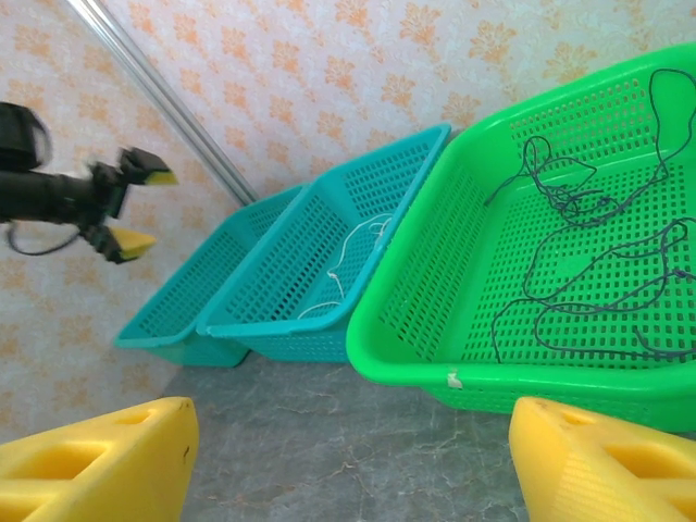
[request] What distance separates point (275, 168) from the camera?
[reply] 832 mm
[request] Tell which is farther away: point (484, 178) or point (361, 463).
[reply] point (484, 178)
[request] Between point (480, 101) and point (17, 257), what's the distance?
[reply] 697 mm
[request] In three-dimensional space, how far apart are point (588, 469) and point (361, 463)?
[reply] 329 mm
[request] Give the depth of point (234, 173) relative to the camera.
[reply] 882 mm
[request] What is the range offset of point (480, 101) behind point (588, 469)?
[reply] 505 mm
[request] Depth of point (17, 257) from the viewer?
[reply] 619 mm
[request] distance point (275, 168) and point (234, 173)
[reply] 108 mm
